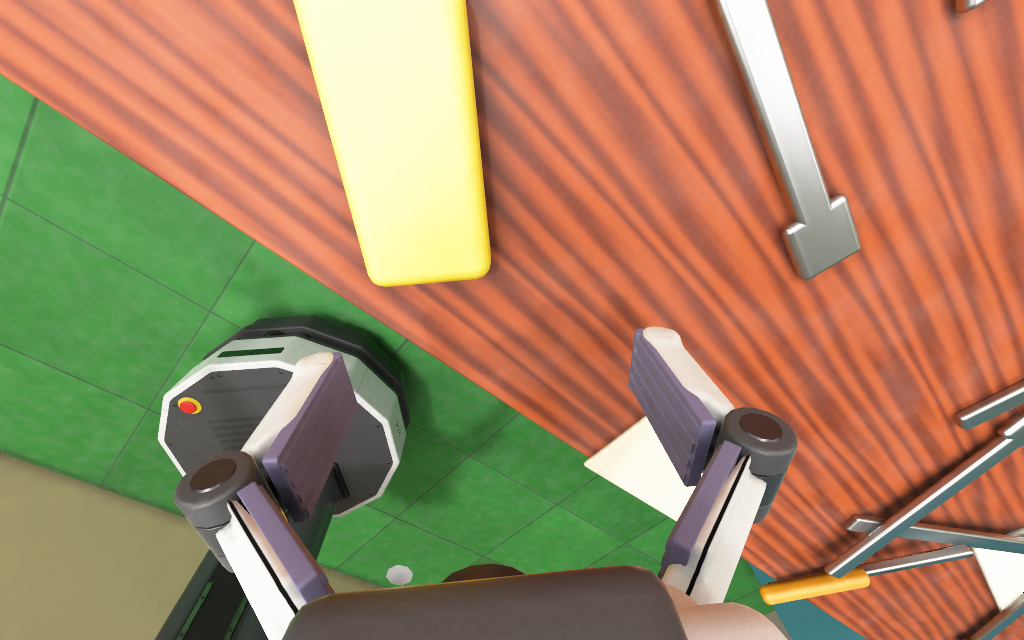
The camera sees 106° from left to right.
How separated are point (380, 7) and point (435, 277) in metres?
0.102

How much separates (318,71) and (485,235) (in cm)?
8.7

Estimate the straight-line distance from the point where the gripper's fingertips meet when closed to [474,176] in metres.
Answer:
0.083

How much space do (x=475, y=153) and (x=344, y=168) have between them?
0.177ft

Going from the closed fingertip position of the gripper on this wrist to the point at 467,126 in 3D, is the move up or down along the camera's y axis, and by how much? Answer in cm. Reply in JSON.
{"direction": "up", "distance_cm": 9.3}

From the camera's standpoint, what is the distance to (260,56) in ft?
0.535

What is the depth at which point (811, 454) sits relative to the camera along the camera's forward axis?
0.314 metres

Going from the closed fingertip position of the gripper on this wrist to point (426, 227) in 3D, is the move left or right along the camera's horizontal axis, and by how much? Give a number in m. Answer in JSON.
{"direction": "left", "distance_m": 0.031}

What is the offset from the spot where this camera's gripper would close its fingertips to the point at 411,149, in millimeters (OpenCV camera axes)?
(-34, -85, 22)

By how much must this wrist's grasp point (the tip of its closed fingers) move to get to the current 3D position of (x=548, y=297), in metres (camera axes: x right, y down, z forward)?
(0.028, -0.030, 0.093)

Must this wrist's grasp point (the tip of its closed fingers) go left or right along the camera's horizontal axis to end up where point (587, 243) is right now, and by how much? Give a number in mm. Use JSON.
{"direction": "right", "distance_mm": 48}

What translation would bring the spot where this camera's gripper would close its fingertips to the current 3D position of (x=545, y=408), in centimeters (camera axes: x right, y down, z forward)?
(3.0, 4.5, 13.6)

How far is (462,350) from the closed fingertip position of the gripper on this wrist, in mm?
110

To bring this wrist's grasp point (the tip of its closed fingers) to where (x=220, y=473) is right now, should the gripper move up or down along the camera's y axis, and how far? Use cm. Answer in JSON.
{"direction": "down", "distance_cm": 1.7}

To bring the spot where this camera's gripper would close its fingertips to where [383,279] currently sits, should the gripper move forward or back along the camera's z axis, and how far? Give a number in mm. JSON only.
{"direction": "forward", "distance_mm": 49}

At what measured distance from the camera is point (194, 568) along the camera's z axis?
137.8 centimetres

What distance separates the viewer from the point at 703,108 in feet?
0.602

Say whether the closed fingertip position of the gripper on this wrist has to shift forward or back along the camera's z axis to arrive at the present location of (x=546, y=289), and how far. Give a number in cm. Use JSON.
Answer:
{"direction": "forward", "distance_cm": 9.0}

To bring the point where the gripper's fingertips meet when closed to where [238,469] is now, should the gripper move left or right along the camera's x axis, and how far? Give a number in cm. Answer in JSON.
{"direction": "left", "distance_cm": 5.4}

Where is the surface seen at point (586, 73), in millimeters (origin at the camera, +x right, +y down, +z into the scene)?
(33, -110, 174)
